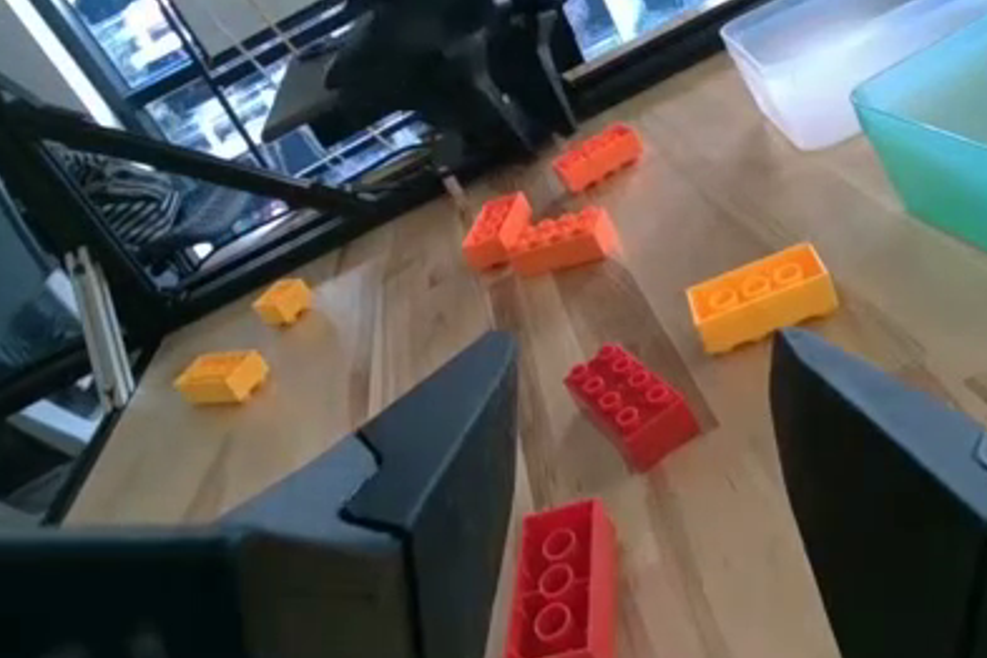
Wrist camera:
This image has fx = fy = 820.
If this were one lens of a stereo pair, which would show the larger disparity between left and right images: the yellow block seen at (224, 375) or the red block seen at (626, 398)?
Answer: the red block
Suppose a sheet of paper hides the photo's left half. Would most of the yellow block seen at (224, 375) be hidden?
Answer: yes
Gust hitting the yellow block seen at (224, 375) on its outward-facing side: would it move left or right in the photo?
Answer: right
